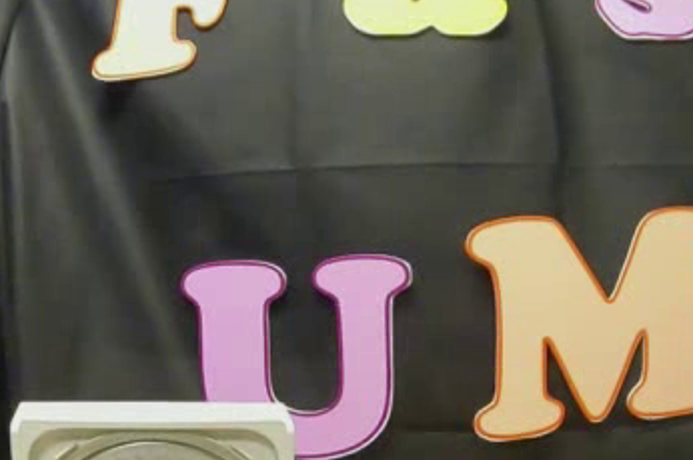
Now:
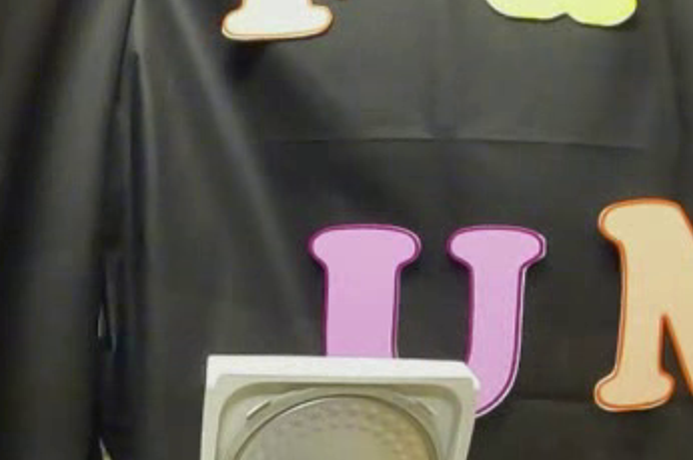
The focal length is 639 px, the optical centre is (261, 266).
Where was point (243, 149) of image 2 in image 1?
[110, 189]
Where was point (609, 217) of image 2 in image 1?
[477, 238]
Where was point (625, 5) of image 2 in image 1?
[496, 11]
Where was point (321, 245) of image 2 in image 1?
[192, 283]
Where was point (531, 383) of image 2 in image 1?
[409, 414]
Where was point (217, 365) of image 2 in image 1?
[24, 411]
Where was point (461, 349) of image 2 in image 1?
[332, 383]
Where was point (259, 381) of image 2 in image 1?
[63, 426]
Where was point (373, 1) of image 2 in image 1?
[236, 30]
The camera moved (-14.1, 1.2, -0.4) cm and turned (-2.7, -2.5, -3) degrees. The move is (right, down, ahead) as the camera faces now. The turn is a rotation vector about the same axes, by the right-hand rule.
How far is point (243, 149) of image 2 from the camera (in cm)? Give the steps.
In image 1: (110, 189)
Lens distortion: too large to triangulate
Estimated depth ≈ 88.5 cm
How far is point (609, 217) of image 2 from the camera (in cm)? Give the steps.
In image 1: (477, 238)
Lens distortion: too large to triangulate
Estimated depth ≈ 69.7 cm
